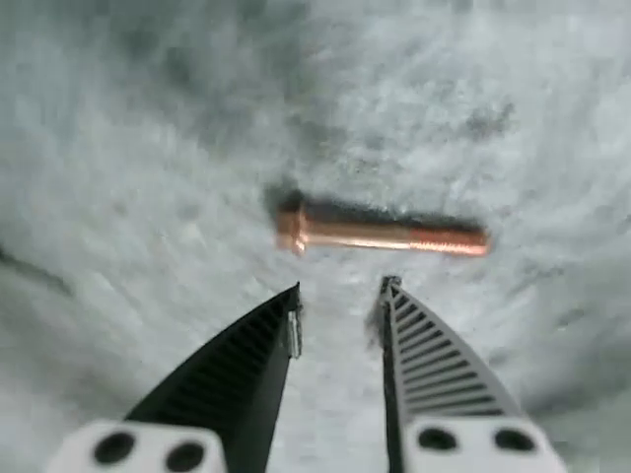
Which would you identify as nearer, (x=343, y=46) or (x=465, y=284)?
(x=343, y=46)

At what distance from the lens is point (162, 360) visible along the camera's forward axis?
211 millimetres

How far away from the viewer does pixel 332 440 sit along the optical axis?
0.232m

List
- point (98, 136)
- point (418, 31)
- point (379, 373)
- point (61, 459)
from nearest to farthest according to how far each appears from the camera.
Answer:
point (61, 459) < point (418, 31) < point (98, 136) < point (379, 373)

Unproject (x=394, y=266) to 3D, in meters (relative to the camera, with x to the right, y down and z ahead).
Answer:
(0.030, 0.011, 0.170)

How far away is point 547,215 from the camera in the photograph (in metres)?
0.153

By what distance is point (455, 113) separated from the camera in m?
0.138

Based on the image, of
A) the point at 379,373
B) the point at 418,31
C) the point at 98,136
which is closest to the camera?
the point at 418,31

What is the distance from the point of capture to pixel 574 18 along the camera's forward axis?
4.78 inches

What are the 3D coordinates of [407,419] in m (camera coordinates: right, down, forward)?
(0.016, 0.032, 0.079)

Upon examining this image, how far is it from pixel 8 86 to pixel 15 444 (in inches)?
8.93

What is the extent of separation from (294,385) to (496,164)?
13.5 centimetres

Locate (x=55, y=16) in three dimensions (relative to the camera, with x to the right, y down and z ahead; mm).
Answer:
(-77, -66, 132)

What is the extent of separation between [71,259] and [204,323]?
0.197ft

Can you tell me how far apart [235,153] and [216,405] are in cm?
8.8

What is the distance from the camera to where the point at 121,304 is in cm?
19.3

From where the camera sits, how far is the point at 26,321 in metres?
0.205

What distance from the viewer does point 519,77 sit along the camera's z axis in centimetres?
13.1

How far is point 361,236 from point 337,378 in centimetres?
8.1

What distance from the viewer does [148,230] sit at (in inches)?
6.72

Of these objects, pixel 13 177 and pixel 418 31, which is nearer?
pixel 418 31

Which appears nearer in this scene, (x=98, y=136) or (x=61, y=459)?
(x=61, y=459)

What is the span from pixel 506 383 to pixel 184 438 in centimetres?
16.6
